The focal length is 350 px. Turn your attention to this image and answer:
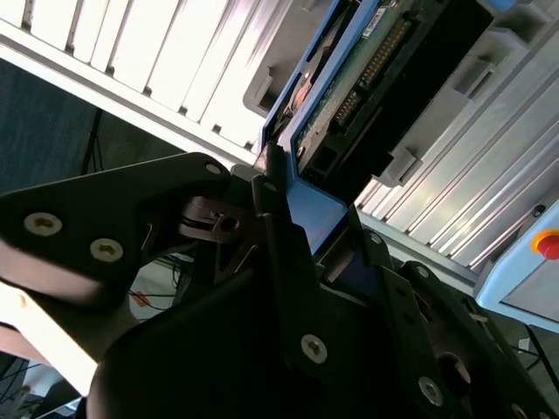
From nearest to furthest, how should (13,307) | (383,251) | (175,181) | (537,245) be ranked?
(13,307), (175,181), (383,251), (537,245)

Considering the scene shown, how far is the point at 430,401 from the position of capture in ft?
0.220

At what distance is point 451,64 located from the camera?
110 millimetres

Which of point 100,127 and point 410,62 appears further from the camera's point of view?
point 100,127

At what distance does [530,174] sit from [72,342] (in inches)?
19.50

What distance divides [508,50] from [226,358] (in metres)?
0.401

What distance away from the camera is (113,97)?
0.362 m

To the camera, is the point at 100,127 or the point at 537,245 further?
the point at 100,127

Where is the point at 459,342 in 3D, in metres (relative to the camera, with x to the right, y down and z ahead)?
(0.053, 0.040, 0.100)

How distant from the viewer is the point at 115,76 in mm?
350

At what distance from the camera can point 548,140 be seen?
39.2cm

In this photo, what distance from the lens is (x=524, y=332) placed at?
179.5 centimetres

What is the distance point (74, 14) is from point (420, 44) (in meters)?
0.343

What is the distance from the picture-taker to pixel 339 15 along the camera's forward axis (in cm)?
20.1

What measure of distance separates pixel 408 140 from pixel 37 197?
372 millimetres

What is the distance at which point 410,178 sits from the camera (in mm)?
415

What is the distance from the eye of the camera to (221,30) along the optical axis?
33.0cm

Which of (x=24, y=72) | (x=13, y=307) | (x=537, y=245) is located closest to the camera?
(x=13, y=307)

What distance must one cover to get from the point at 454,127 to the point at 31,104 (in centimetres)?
131.7

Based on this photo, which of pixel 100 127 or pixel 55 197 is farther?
pixel 100 127

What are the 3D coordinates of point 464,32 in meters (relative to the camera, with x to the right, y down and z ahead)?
(0.057, -0.054, 0.105)

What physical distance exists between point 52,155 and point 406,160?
1.314m

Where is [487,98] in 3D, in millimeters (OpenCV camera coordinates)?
(224, -117, 366)
